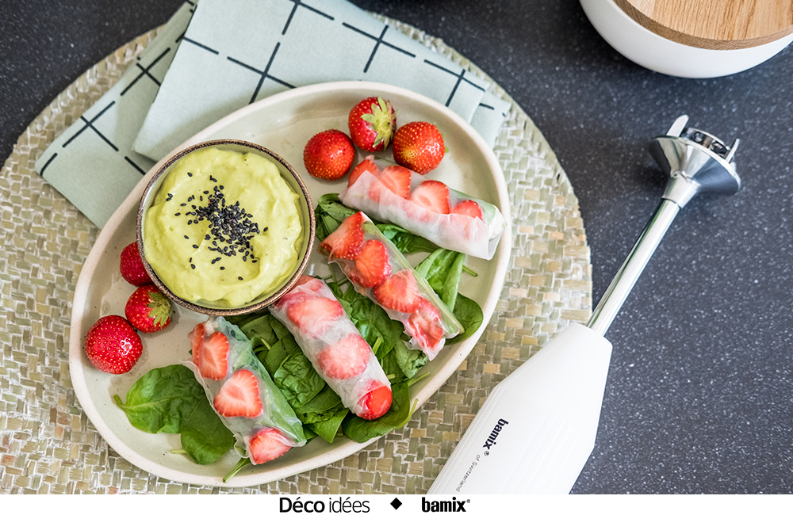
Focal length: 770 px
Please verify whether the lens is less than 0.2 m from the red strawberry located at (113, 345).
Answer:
No.
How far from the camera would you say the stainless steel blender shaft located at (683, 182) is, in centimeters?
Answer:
Somewhere near 51.0 cm.
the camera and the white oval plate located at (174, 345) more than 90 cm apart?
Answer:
No.
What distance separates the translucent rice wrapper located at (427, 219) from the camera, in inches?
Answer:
That's 18.9 in.
